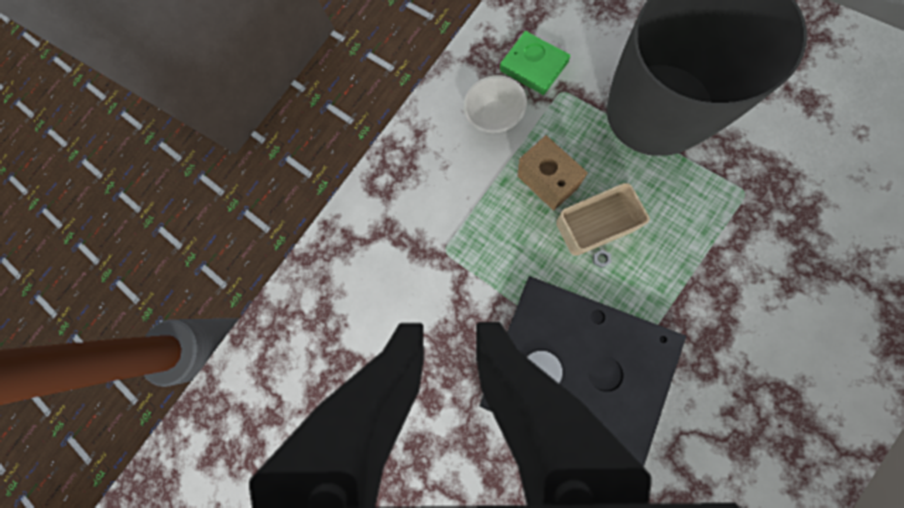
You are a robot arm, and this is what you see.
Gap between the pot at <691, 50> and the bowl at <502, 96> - 10.3 centimeters
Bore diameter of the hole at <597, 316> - 1.7 centimeters
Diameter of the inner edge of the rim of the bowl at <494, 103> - 7.8 centimeters
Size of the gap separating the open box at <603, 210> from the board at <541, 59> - 16.9 centimeters
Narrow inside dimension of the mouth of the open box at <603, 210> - 5.0 centimeters
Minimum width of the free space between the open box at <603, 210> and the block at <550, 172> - 1.1 centimeters
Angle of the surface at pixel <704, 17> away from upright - 3 degrees
